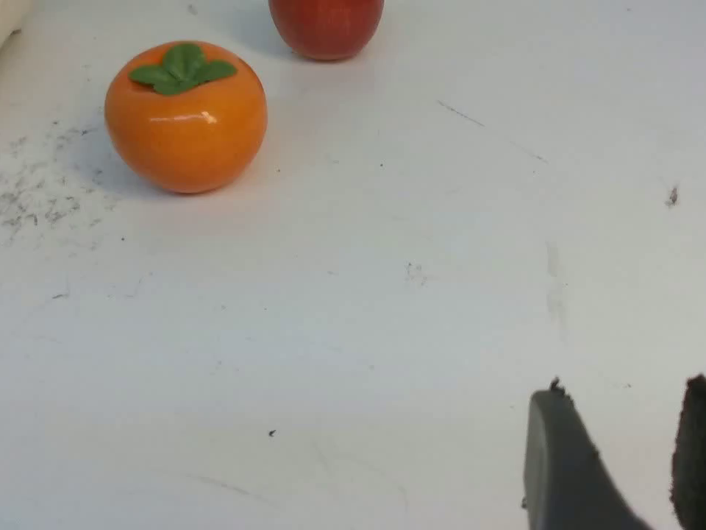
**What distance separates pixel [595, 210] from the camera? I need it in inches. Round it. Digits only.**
14

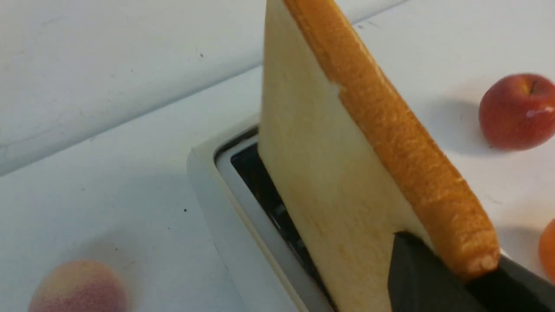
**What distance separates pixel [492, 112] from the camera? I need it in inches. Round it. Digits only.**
17

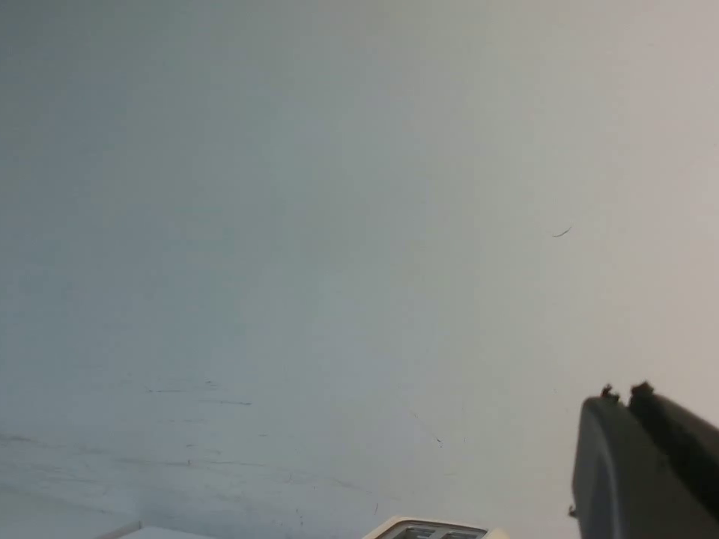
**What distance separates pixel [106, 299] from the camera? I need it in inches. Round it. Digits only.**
45

